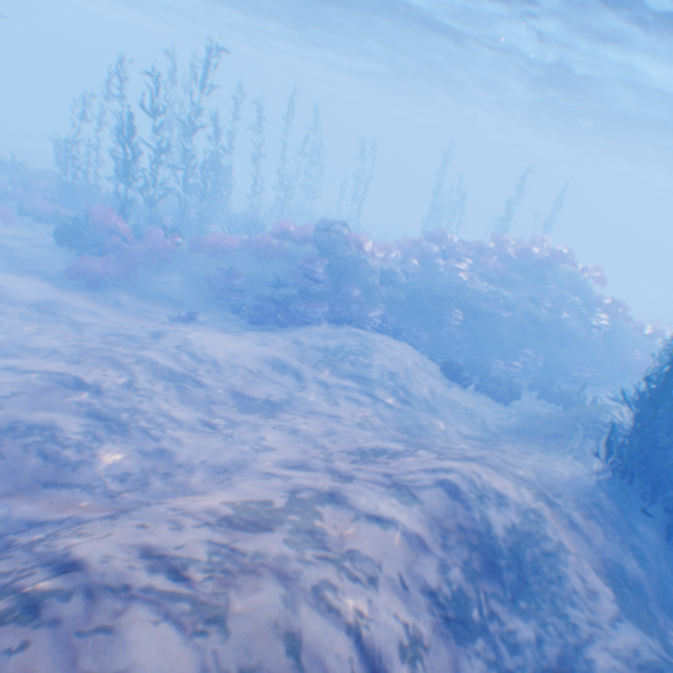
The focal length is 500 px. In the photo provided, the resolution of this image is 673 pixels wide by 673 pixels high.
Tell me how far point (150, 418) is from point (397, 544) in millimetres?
5430

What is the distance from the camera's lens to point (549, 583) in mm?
6021

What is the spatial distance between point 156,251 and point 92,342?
749cm

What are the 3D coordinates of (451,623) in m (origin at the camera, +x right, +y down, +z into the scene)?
(1.24, 3.08, 5.11)

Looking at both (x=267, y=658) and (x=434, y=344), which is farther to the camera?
(x=434, y=344)

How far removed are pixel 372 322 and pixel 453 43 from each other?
64.4ft

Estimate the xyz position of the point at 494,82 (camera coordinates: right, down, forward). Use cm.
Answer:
(1097, -1728, 3485)

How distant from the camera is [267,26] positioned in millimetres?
40423

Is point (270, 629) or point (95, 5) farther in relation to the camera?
point (95, 5)

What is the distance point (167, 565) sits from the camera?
3.77m

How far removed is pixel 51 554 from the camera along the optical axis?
4023 mm

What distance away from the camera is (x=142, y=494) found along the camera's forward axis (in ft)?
22.3

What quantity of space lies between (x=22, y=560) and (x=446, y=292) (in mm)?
17116

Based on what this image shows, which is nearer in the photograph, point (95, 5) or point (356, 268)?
point (356, 268)

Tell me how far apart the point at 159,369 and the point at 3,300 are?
255 inches

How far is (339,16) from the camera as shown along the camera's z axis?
30.2m

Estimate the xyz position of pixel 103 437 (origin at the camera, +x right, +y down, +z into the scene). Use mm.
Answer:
(-3564, 1598, 8121)

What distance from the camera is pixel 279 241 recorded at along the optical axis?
2107 centimetres

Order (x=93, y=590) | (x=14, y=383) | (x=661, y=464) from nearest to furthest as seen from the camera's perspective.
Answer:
(x=93, y=590), (x=14, y=383), (x=661, y=464)

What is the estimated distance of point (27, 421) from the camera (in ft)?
26.2

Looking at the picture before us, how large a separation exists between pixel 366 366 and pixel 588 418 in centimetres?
570

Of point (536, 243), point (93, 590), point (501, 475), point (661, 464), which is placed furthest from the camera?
point (536, 243)

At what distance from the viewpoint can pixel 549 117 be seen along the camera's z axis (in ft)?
137
